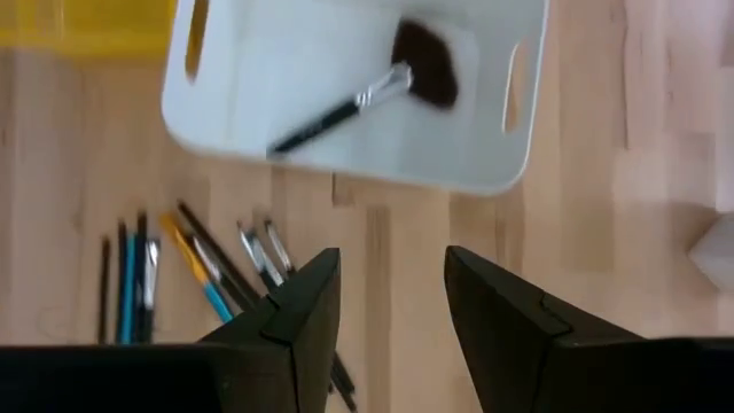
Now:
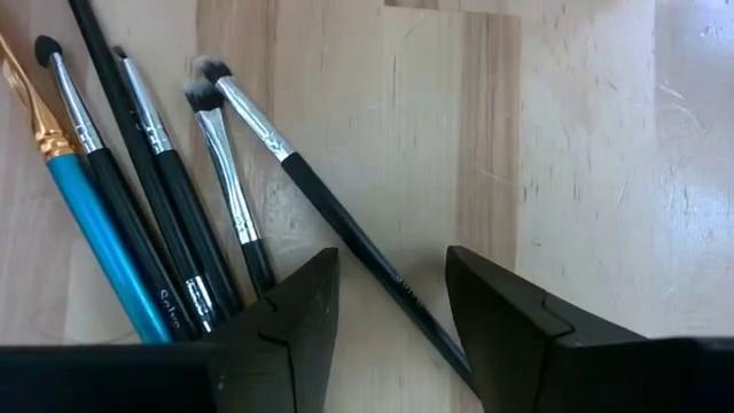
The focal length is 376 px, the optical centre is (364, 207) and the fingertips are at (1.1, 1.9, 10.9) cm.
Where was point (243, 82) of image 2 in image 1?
[274, 228]
